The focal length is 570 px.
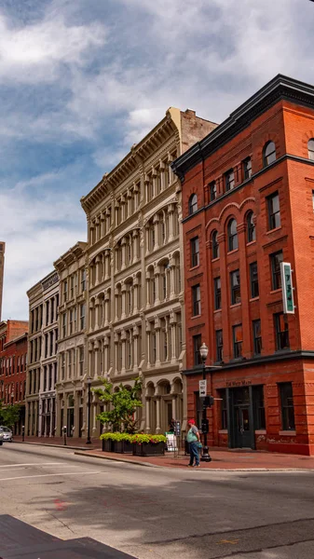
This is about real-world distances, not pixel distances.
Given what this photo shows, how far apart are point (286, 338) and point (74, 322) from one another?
1350 inches

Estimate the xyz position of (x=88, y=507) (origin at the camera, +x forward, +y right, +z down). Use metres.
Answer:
(11.61, -1.39, 4.64)

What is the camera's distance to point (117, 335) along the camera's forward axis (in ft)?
159

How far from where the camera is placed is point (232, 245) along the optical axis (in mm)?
33969

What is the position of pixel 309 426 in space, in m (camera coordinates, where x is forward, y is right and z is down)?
(25.91, 6.95, 6.67)

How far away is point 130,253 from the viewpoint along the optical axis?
47.2 meters

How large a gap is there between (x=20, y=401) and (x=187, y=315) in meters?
45.0

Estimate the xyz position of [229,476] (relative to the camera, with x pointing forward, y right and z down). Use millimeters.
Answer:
(18219, 2324, 6300)

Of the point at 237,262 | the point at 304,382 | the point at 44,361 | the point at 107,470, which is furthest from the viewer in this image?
the point at 44,361

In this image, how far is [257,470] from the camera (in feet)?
65.3

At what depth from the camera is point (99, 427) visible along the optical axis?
163ft

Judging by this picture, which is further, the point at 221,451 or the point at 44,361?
the point at 44,361

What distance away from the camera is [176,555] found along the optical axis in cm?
748

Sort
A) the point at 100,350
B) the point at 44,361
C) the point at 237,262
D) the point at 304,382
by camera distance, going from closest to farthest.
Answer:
1. the point at 304,382
2. the point at 237,262
3. the point at 100,350
4. the point at 44,361

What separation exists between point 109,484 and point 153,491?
6.45ft

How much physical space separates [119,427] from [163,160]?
19.8 metres

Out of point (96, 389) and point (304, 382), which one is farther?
point (96, 389)

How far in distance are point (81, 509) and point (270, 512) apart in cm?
371

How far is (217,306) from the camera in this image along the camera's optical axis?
34.8m

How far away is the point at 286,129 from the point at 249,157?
3.72 meters

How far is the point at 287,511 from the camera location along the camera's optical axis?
1066cm

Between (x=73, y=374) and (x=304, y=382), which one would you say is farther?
(x=73, y=374)

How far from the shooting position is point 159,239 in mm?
42562
